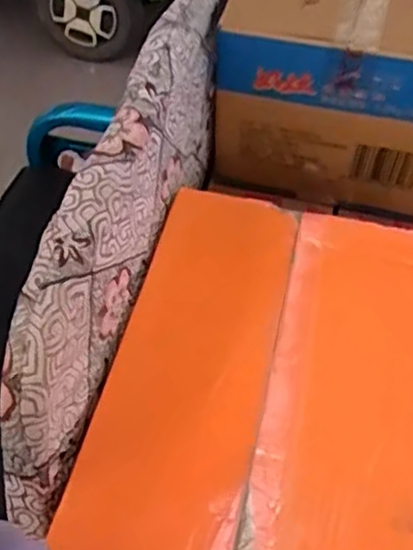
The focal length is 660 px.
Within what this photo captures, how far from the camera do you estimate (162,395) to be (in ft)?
1.765

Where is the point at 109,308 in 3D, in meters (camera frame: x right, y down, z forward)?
(-0.079, 0.027, 0.531)

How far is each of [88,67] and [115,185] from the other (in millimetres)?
2063

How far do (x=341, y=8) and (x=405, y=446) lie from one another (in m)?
0.438

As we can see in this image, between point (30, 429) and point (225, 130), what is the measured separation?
0.462m

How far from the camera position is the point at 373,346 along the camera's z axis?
56.8 cm

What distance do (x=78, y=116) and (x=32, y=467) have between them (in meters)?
0.819

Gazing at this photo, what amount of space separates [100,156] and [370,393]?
290mm

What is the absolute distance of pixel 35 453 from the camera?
1.489ft

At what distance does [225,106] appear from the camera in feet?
2.478

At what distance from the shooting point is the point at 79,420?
1.659 feet

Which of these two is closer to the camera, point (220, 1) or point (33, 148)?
point (220, 1)

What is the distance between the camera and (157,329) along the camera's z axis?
1.893 ft

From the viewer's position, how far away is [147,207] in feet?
1.937

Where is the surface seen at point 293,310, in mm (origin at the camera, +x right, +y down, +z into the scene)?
(76, 32, 592)

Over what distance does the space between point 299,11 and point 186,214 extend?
24.7cm

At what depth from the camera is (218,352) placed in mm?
565

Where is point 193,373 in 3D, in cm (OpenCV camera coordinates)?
(-1.2, 8.2, 55.2)

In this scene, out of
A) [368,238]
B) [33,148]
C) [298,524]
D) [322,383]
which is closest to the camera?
[298,524]

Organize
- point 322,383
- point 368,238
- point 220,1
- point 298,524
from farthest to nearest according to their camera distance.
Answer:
point 220,1 → point 368,238 → point 322,383 → point 298,524

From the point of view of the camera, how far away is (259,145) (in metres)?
0.780

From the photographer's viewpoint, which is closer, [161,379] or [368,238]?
[161,379]
